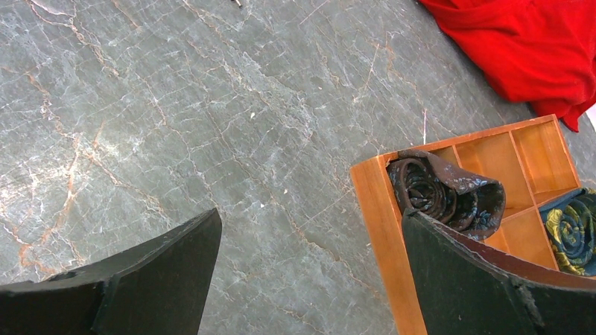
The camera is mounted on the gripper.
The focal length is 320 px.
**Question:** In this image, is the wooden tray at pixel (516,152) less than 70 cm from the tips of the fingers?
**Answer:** yes

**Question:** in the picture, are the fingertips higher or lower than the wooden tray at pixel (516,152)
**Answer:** lower

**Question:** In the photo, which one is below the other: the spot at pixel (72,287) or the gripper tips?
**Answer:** the spot at pixel (72,287)

